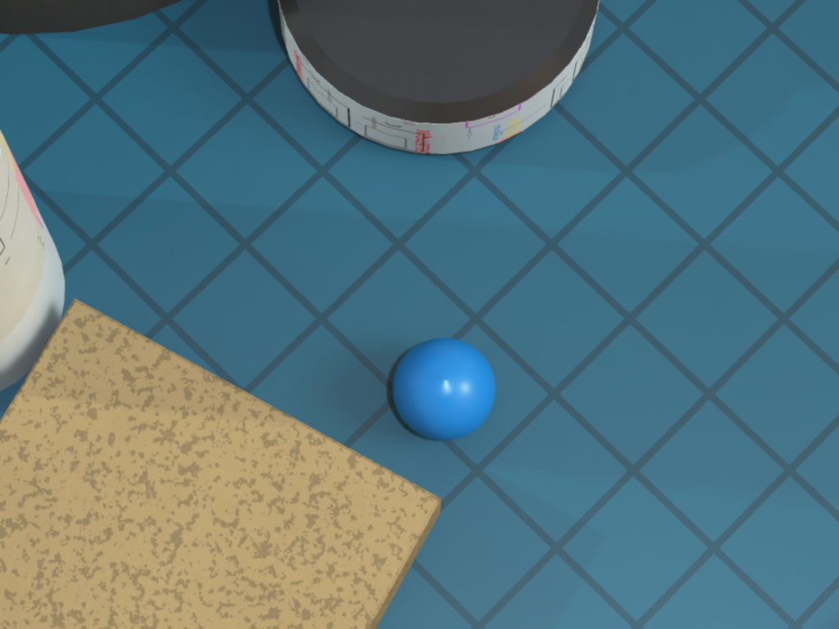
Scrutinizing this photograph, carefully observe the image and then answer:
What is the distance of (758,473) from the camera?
66.4cm

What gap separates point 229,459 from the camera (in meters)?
0.638

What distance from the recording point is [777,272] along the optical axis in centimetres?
67.7

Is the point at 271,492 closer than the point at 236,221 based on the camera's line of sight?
Yes

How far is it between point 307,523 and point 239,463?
2.3 centimetres

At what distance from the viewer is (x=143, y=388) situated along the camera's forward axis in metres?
0.643

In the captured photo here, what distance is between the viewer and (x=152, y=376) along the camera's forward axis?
0.643 metres

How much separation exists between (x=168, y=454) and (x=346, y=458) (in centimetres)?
4.4

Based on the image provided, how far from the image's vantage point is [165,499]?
63.6 cm

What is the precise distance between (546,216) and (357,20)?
0.074 meters

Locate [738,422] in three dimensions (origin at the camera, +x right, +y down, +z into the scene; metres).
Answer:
(0.083, 0.028, 0.668)

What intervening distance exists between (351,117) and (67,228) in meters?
0.081

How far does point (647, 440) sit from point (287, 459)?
96 millimetres

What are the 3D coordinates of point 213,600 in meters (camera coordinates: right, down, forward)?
(-0.051, 0.070, 0.630)

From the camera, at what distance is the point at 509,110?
657 millimetres

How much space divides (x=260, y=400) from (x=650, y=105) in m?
0.136

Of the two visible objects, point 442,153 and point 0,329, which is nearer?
point 0,329

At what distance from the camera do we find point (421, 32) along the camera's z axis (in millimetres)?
655

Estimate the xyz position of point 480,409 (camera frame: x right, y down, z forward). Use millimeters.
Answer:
(15, 24, 647)

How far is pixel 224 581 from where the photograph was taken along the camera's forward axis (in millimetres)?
631
